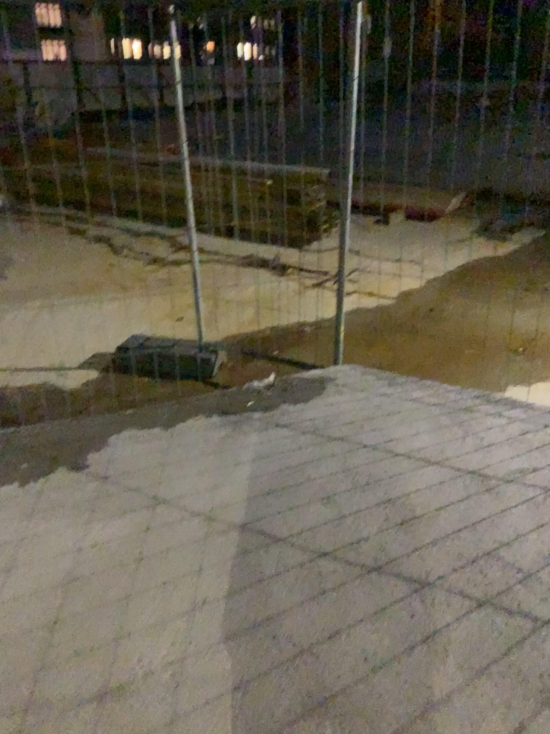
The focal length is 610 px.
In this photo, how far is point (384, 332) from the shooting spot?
4.24 meters

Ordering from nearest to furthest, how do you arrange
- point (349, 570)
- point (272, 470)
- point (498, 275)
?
1. point (349, 570)
2. point (272, 470)
3. point (498, 275)

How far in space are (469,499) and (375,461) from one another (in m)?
0.40

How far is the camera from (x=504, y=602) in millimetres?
1709

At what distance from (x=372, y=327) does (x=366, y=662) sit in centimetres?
296

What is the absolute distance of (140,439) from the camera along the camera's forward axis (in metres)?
2.68

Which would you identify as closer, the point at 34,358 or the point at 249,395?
the point at 249,395

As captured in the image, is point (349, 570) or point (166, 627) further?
point (349, 570)

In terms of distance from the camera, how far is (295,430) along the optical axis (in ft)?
8.73

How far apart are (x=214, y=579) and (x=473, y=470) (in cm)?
105

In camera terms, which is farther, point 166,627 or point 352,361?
point 352,361

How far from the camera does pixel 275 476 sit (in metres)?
2.36

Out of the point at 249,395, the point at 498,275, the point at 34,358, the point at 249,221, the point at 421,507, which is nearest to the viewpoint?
the point at 421,507

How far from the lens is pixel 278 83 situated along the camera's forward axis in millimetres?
2889

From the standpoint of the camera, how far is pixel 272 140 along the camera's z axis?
298cm

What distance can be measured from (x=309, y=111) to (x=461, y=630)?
7.21 ft

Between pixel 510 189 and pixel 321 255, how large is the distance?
37.5 inches

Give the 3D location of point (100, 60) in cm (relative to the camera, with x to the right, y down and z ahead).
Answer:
(-69, -118, 241)

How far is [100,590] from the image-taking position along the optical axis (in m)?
1.88

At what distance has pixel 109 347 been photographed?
13.5 feet

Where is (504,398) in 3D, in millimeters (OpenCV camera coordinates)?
(1047, 180, 2768)

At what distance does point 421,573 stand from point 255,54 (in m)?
2.42

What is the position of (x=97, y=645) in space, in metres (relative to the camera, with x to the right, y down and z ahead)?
(-0.49, 0.79, 1.69)
